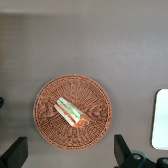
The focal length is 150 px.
The round reddish-brown wicker basket at pixel (46, 128) lies at a distance from the sandwich at pixel (71, 112) of about 150 mm.
The distance between the lens and the sandwich at pixel (71, 112) is 510 mm.
The actual distance between the spot at (140, 13) and the spot at (64, 15) is close to 301 mm.
Relative to the camera, the spot at (40, 142) sits at a depth of 628 mm.
